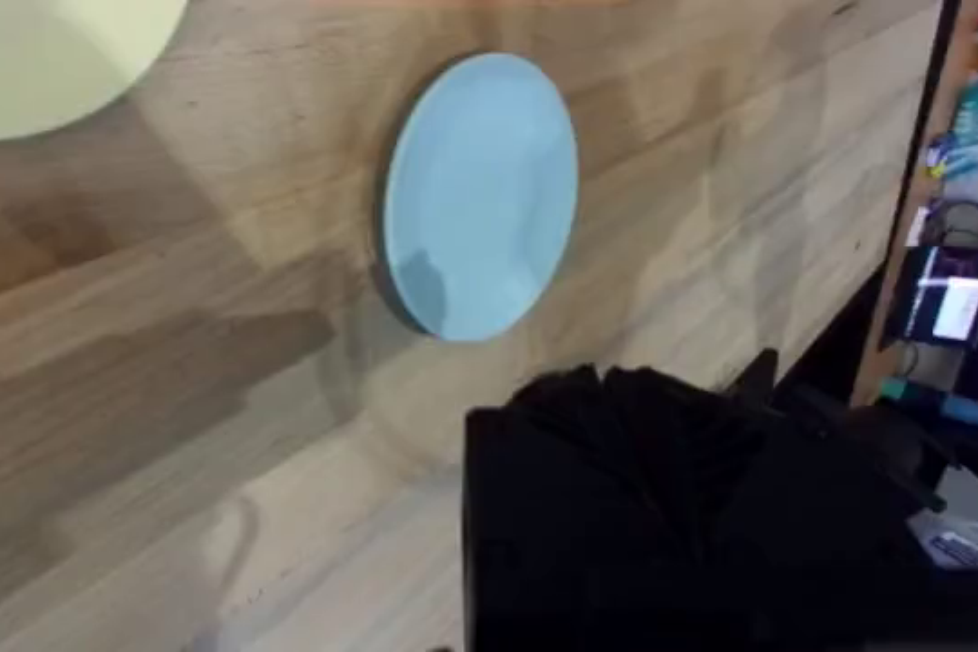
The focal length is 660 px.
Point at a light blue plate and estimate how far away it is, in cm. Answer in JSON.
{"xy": [482, 196], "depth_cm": 26.9}
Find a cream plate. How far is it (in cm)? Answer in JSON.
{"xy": [0, 66], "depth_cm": 14.3}
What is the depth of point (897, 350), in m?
2.14
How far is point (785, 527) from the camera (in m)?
0.13
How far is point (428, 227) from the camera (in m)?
0.25
